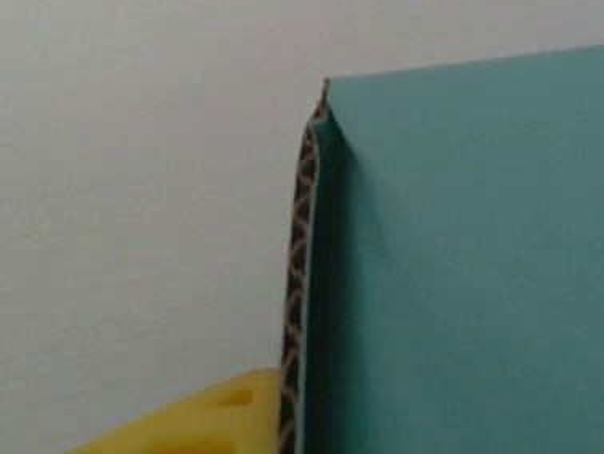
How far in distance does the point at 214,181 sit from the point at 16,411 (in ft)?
0.244

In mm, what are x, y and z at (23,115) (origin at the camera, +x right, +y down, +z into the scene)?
(-75, -30, 163)

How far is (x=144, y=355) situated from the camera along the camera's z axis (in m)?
0.158

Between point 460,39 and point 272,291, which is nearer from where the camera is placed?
point 272,291

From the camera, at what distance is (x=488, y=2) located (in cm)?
20.0

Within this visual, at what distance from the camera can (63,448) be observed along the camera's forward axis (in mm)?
150

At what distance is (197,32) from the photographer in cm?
17.8

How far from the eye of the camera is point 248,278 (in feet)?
0.546

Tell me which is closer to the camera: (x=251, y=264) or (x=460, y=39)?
(x=251, y=264)

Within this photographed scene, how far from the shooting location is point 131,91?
171 mm

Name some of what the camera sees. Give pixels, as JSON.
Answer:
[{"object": "raised teal wall", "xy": [537, 301]}]

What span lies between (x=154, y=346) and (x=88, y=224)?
0.117ft

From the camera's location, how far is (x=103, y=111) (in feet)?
0.551

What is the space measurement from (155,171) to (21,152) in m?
0.036

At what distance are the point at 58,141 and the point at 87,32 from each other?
1.32 inches

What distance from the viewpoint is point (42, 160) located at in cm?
16.2

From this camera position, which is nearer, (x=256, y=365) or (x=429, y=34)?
(x=256, y=365)

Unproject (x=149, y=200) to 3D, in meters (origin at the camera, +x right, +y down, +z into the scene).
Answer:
(-0.041, -0.007, 0.166)
